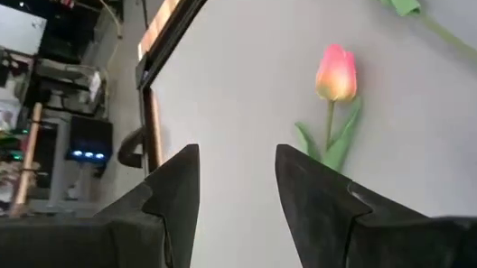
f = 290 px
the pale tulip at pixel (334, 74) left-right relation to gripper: right
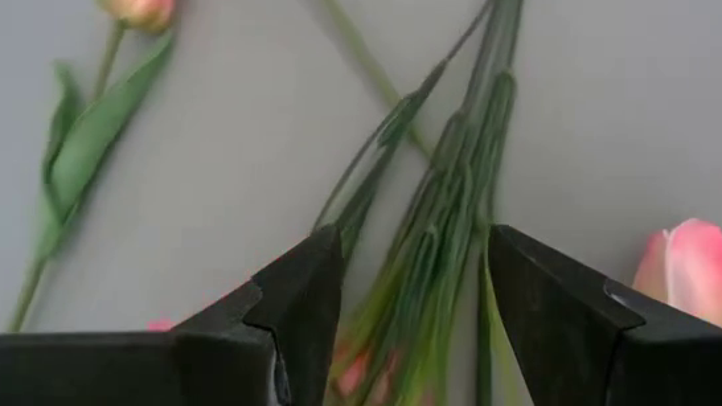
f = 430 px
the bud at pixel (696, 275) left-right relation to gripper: right
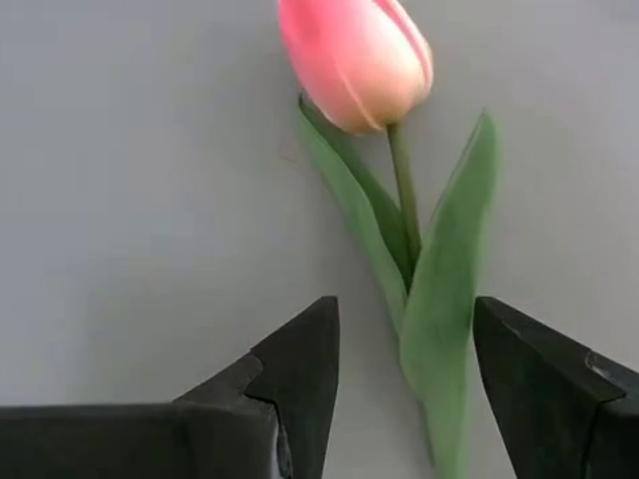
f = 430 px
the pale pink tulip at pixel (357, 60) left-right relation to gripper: left
